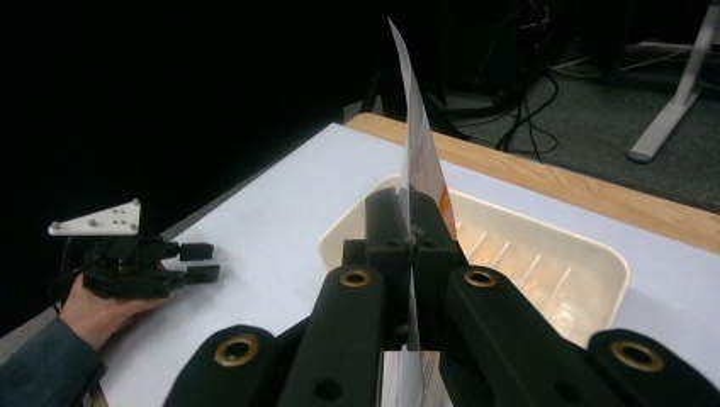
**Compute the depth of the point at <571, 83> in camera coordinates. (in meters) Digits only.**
1.751

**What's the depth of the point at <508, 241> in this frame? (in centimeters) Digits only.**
34.5

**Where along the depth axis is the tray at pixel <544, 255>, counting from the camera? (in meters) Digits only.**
0.327

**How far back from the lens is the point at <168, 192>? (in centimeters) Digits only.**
110.3

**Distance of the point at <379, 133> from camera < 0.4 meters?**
No.

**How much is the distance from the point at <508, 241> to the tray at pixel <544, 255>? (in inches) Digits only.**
1.3

